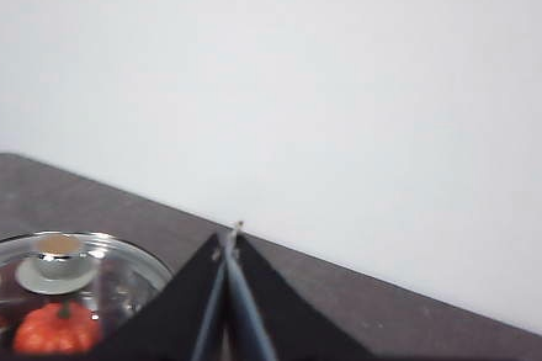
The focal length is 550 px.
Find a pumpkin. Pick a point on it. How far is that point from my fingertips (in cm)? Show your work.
Where the fingertips would meet: pixel (226, 247), depth ≈ 13.4 cm
Pumpkin: pixel (58, 330), depth ≈ 53.1 cm
Forward = object depth − fingertip depth = 53.1 − 13.4 = 39.7 cm
Right of the fingertips ≈ -16.0 cm
Down from the fingertips ≈ 15.6 cm
Straight-line distance = √(forward² + right² + down²) = √(39.7² + (-16.0)² + 15.6²) = 45.6 cm
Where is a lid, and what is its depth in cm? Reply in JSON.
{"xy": [46, 293], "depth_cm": 48.4}
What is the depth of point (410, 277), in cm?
85.5
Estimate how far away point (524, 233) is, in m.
0.762
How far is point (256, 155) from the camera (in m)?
0.923
